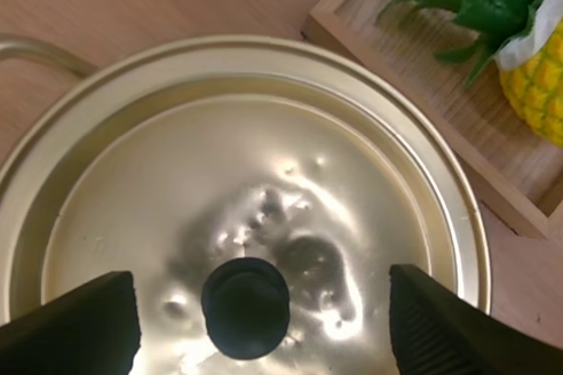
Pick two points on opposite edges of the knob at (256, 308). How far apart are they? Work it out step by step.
Actual size ≈ 2.4 cm
Endpoints: (201, 308), (288, 308)
Apparent size = 288 - 201 = 87 px
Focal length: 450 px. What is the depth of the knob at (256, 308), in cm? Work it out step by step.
Distance = focal length · actual size / apparent size = 450 · 2.4 / 87 = 12.4 cm
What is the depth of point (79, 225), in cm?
14.1
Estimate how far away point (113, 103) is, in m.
0.137
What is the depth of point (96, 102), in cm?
13.6
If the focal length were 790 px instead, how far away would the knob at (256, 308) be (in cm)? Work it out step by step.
Distance = focal length · actual size / apparent size = 790 · 2.4 / 87 = 21.8 cm
